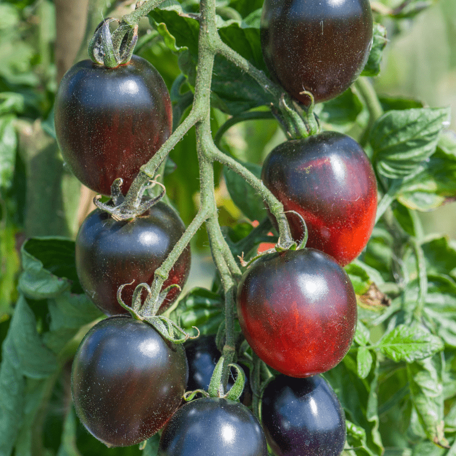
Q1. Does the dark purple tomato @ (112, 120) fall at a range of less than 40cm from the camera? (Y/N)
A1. Y

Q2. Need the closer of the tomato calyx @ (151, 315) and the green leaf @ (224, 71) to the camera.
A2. the tomato calyx

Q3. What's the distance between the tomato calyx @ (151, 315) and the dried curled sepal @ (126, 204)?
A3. about 3.8cm

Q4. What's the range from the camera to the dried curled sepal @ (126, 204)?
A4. about 26.2cm

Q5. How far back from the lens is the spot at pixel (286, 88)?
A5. about 28.0cm

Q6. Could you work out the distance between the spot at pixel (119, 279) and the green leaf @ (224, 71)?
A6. about 10.0cm

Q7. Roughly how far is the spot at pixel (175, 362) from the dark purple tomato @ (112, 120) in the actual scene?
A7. about 8.0cm

